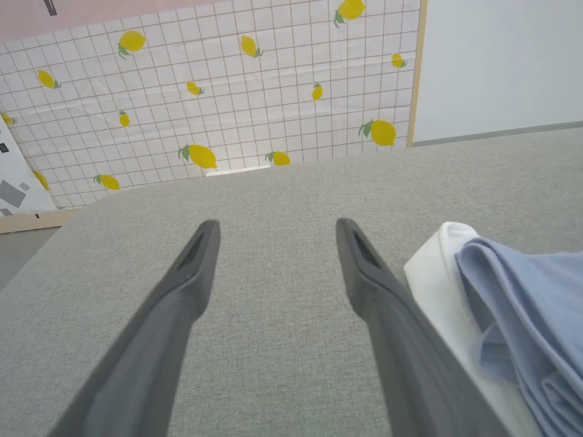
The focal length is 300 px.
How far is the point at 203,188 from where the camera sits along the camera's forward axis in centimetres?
41.5

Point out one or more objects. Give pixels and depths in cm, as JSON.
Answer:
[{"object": "tiled panel", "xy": [254, 122], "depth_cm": 86.5}]

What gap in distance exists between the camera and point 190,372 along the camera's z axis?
0.200 metres

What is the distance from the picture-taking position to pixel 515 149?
1.394 ft

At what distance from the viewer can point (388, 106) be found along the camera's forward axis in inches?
34.75

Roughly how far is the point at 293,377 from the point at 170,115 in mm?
830

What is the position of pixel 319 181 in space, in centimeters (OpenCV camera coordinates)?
(3.6, -5.0, 39.4)

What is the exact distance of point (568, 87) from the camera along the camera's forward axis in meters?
1.082

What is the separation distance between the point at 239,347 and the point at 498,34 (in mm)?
1240

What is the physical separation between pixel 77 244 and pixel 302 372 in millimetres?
315

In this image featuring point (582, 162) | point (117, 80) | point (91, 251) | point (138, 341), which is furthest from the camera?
point (117, 80)

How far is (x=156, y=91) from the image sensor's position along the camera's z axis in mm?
786

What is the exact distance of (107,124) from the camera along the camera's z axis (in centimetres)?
81.6

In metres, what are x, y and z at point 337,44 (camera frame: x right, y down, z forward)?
(0.123, -0.465, 0.776)

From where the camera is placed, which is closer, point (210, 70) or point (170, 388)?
point (170, 388)

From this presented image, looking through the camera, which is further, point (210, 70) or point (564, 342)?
point (210, 70)

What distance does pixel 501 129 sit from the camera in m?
1.139

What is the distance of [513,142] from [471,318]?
0.372 m
